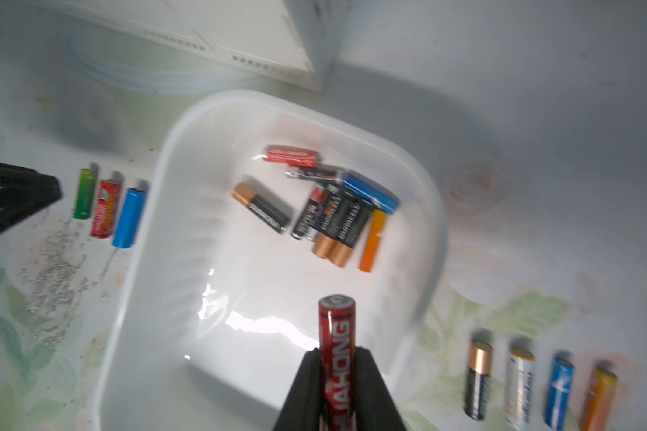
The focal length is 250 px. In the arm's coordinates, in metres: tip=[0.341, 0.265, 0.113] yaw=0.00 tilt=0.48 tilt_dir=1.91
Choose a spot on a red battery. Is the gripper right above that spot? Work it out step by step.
Red battery: at (336, 326)
Where the gripper would land: (330, 357)
Offset right in the image ≈ 0.004 m
Offset up in the image ≈ 0.017 m
Image right, in the arm's axes = (cos(yaw), sin(yaw)) = (cos(0.00), sin(0.00)) = (1.000, 0.000)
Image up, in the arm's axes = (-sin(yaw), cos(yaw)) = (0.000, 1.000)
Move = offset right × image right + offset up × image up = 0.004 × (1.000, 0.000) + 0.017 × (0.000, 1.000) = (0.004, 0.017) m
Target = tip + move = (0.341, 0.265) + (0.004, 0.017) = (0.345, 0.282) m
Length of the move = √(0.004² + 0.017²) = 0.017 m
Lined up (within 0.02 m)? 0.017 < 0.02, so yes
